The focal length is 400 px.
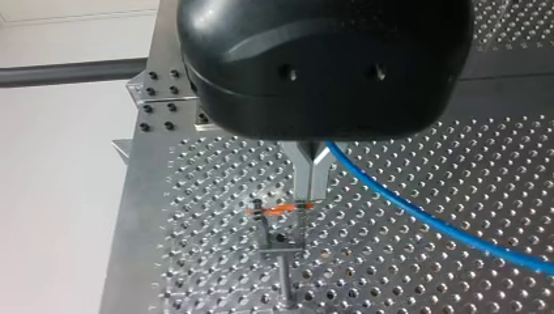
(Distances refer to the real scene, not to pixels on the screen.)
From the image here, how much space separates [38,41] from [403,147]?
1743 mm

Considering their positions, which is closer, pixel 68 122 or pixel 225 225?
pixel 225 225

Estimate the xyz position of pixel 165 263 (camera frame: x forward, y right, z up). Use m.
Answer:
(0.386, -0.113, -0.091)

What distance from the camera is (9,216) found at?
4.086 feet

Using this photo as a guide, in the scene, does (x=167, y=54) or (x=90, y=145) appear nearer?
(x=167, y=54)

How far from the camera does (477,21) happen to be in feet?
1.858

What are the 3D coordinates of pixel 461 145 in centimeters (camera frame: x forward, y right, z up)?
(44.6, 20.2, 2.6)

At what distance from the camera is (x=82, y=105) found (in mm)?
1465

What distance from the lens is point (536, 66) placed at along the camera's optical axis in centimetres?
51.1

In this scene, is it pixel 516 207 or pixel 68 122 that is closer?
pixel 516 207

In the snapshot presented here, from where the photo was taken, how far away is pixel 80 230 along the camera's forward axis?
1205 mm

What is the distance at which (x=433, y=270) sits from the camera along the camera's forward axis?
14.53 inches

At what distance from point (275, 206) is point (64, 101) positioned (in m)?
1.362

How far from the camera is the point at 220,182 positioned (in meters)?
0.434

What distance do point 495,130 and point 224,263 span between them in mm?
338

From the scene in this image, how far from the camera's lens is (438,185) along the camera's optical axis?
42.0 cm

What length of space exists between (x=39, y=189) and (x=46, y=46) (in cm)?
69.0
